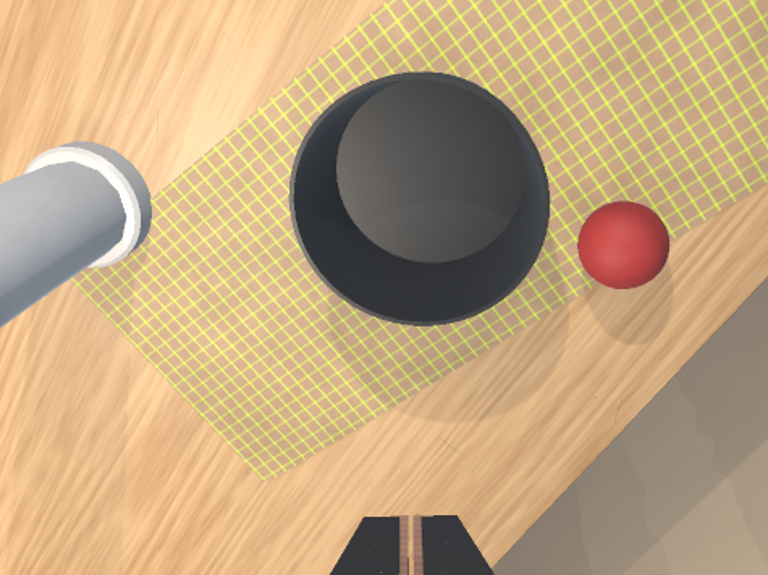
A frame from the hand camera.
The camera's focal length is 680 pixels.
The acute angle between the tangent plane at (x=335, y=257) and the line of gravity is 5°.
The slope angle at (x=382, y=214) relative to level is 0°.
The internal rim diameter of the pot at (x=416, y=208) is 14.3 centimeters.
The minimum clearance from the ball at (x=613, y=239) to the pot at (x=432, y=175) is 3.4 centimeters.
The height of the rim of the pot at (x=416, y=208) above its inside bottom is 7.7 centimeters.
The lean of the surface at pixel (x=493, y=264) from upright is 7°.
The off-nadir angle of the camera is 25°.
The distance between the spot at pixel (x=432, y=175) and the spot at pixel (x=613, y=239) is 12.5 centimeters.
